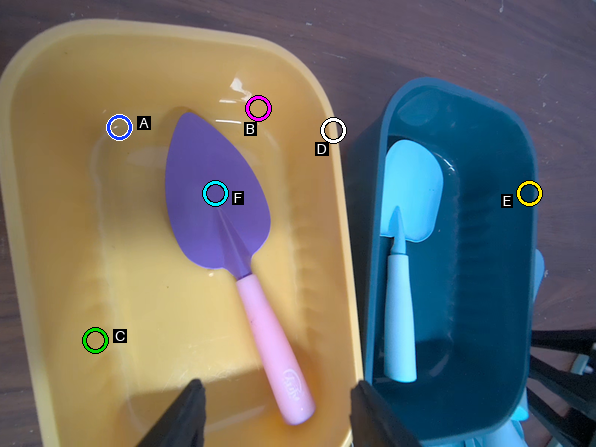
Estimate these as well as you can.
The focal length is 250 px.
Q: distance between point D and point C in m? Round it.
About 0.20m.
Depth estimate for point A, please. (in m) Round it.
About 0.17m.
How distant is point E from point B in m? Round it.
About 0.24m.
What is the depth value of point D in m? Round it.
About 0.16m.
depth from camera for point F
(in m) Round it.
About 0.18m.
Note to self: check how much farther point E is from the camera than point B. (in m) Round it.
About 0.04m.
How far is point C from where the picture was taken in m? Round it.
About 0.15m.
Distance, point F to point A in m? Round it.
About 0.08m.
